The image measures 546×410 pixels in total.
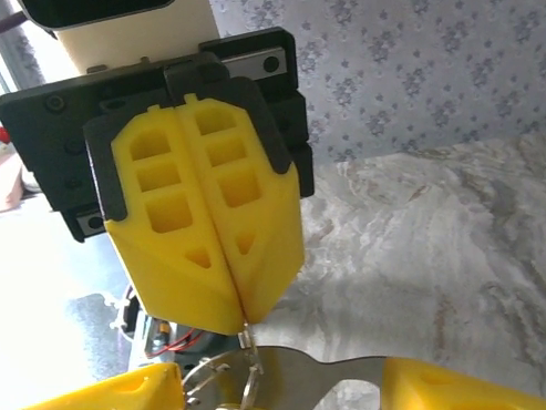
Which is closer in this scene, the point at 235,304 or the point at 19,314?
the point at 235,304

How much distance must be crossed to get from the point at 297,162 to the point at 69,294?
1.548ft

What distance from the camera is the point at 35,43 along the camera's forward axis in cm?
62.0

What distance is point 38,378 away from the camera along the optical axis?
450 mm

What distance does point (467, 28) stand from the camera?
67.0cm

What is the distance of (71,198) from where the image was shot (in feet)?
0.507

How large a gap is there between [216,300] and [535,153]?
2.377ft

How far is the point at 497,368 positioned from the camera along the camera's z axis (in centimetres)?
39.9

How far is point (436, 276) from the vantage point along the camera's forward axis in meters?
0.499

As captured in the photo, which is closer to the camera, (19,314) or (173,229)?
(173,229)

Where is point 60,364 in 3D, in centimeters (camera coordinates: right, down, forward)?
(-23.0, 17.2, 46.2)

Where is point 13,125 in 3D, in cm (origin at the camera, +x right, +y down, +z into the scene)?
(-8.0, -2.4, 13.3)

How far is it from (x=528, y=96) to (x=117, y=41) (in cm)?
79.4

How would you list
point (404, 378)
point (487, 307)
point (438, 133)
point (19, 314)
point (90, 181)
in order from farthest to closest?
1. point (438, 133)
2. point (19, 314)
3. point (487, 307)
4. point (90, 181)
5. point (404, 378)

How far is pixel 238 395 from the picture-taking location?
0.112 metres

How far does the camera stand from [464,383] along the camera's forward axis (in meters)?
0.076

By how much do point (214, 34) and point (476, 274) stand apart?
0.443m

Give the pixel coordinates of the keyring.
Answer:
(250, 341)
